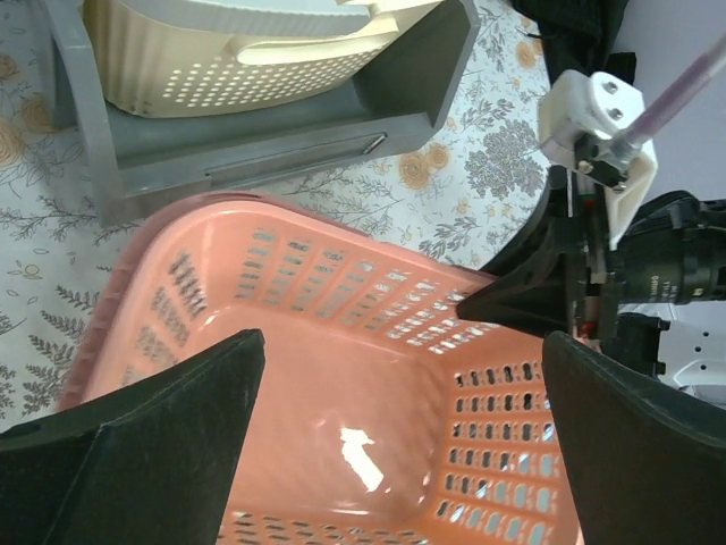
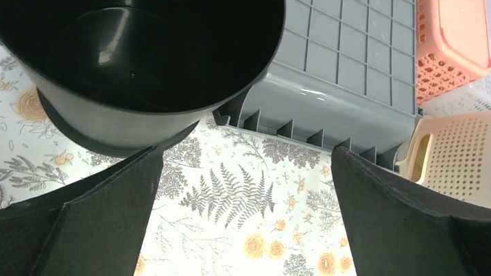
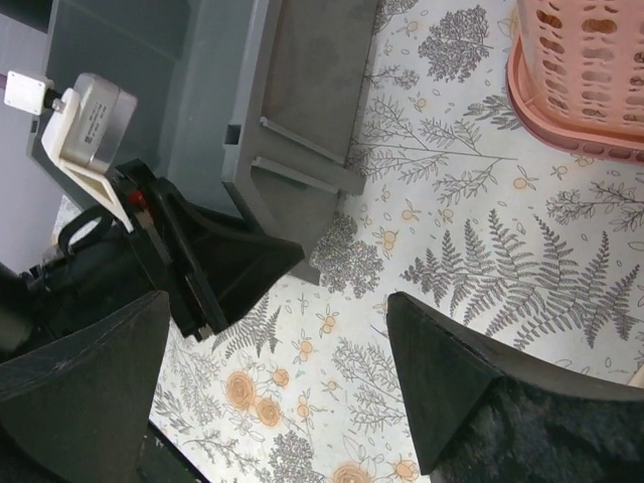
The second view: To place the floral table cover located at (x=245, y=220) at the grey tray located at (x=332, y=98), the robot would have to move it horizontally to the right in the image.
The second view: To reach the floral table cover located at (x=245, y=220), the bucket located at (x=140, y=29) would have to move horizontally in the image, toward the right.
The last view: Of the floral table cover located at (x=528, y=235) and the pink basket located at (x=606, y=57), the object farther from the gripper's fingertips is the floral table cover.
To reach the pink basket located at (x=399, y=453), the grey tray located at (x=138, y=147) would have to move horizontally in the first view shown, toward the right.
